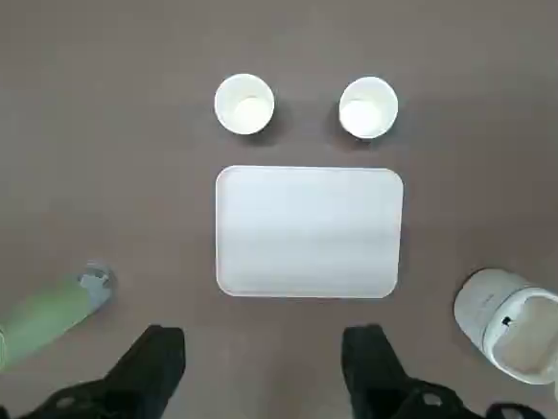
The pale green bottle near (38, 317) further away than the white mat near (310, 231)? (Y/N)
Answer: N
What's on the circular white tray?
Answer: The tray is rectangular, and it's empty.
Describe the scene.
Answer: A white, rounded rectangular tray-like object lies on a plain brownish-grey surface, with two white cups above it. A pale green cylindrical object is at the lower left and a white container lies at the lower right. Two black gripper fingers reach in from the bottom.
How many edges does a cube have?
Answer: Twelve edges
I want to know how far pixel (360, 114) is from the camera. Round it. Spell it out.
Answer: fifty-nine centimetres
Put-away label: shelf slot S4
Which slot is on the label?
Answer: The label says slot S4.
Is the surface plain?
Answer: Yes, the surface has no obvious pattern.
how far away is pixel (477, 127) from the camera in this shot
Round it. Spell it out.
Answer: fifty-nine centimetres
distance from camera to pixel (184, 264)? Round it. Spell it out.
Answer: sixty-three centimetres
